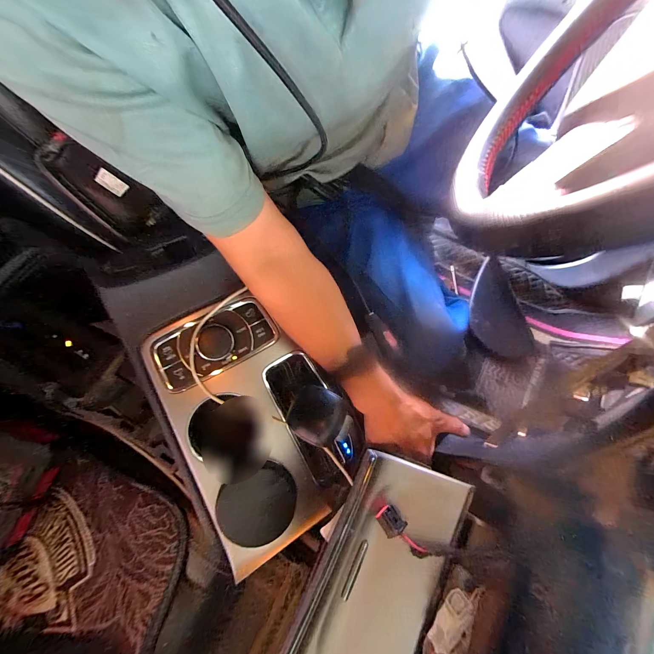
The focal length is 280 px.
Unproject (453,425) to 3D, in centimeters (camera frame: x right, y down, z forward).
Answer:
(17.0, 13.2, 38.1)

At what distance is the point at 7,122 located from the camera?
1.075 ft

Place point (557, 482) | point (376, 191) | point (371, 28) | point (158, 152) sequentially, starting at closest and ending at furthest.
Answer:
point (158, 152) → point (371, 28) → point (557, 482) → point (376, 191)

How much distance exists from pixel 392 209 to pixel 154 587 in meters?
0.625

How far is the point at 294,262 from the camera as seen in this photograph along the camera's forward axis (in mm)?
314

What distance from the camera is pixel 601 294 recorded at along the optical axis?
73.2 cm

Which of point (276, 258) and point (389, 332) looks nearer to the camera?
point (276, 258)

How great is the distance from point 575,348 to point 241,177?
94.4 centimetres

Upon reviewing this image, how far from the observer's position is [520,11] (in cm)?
74.9

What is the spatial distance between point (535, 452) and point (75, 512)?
0.613 m

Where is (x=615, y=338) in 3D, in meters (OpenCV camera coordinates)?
(0.721, 0.028, 0.707)

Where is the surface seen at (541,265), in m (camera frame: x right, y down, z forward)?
(0.615, -0.176, 0.809)

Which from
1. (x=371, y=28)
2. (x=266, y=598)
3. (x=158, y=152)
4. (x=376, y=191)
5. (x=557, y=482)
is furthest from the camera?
(x=266, y=598)

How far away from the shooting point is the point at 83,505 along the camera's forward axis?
41.7 centimetres

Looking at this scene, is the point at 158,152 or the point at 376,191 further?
the point at 376,191

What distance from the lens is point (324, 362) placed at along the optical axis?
13.97 inches

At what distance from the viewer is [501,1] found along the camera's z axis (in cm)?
78.1

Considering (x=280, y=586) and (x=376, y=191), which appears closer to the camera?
(x=376, y=191)

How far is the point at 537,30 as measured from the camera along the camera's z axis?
0.722 metres

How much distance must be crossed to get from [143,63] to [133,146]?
51 mm

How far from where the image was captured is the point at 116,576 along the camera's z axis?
1.237ft

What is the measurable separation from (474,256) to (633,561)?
79.4 cm

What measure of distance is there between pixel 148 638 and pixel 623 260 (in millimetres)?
1103
